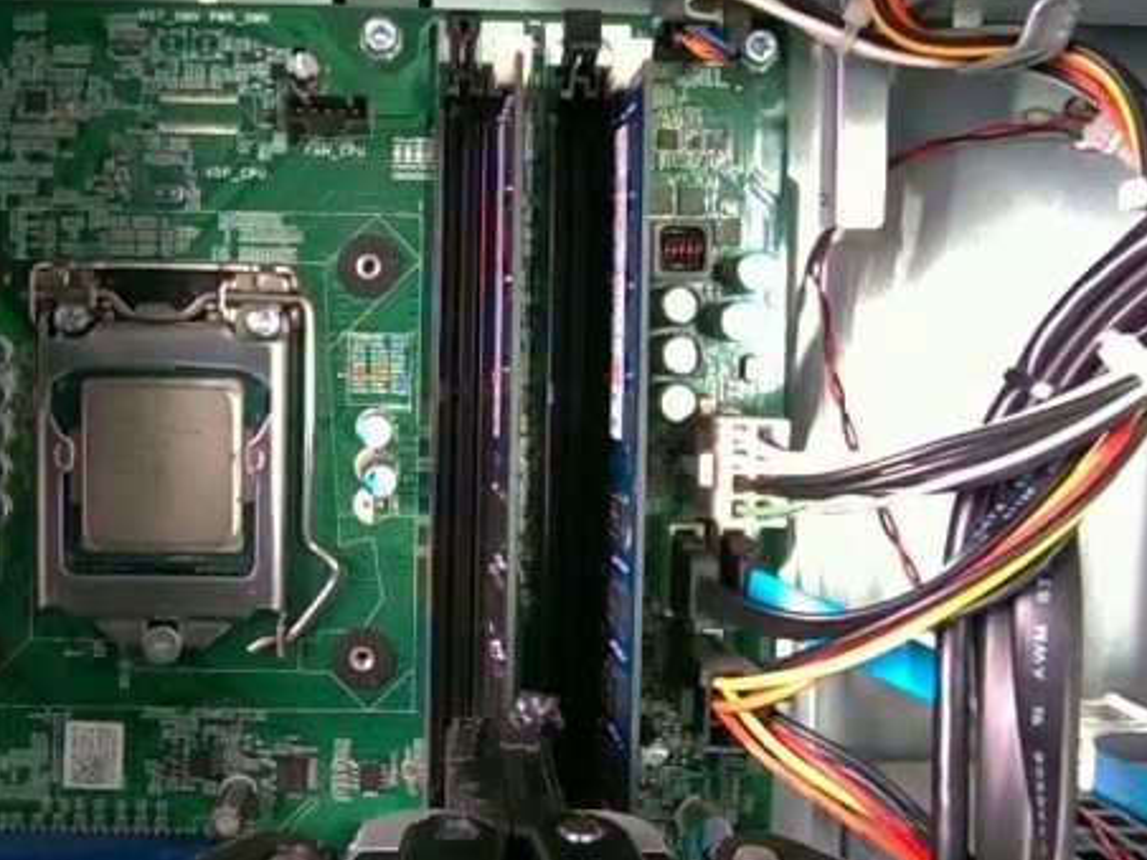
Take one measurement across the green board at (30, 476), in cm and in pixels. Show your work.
True span ≈ 15.7 cm
Edge pixels: (30, 3), (30, 825)
Span in the image = 825 − 3 = 822 px
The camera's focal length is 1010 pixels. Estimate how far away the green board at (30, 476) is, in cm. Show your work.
Distance = focal length × true span / span in the image = 1010 × 15.7 / 822 = 19.3 cm
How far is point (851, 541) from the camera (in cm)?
20.2
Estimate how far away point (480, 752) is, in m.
0.139
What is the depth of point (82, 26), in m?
0.190
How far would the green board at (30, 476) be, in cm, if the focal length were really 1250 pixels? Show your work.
Distance = focal length × true span / span in the image = 1250 × 15.7 / 822 = 23.9 cm
